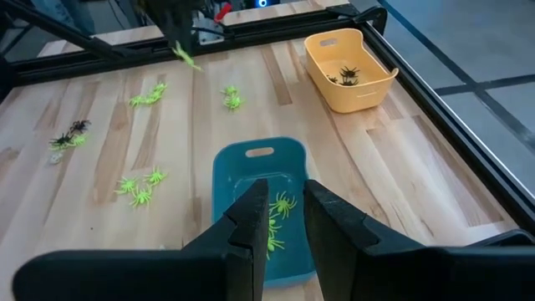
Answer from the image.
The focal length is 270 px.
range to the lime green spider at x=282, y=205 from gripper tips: 21.5 centimeters
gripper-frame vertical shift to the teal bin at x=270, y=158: 7.2 centimeters down
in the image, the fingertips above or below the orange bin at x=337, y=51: below
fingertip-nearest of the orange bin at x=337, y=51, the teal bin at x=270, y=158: the teal bin
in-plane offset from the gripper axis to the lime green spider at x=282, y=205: 0.9 centimeters to the right; 11.8 centimeters down
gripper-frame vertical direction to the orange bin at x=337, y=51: up
